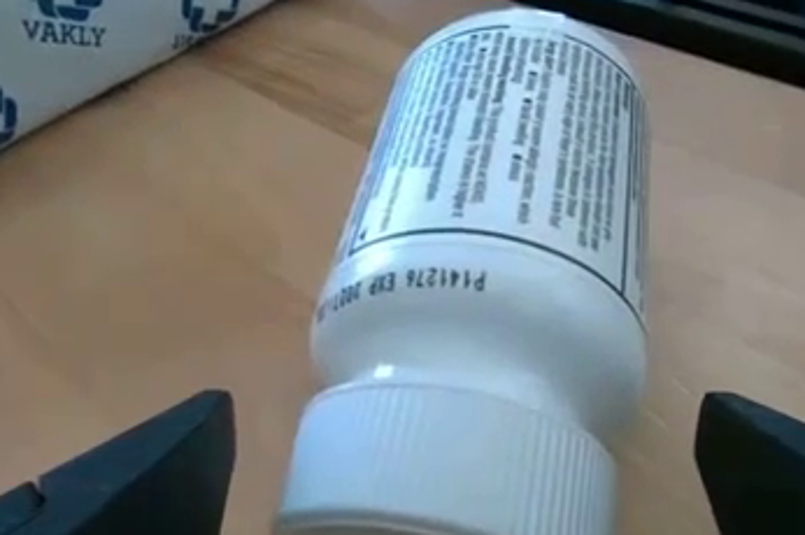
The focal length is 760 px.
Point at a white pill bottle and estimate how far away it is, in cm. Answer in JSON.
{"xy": [492, 319], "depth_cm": 9.5}
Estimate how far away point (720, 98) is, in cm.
21.3
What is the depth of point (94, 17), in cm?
21.8
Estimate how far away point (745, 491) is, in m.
0.09
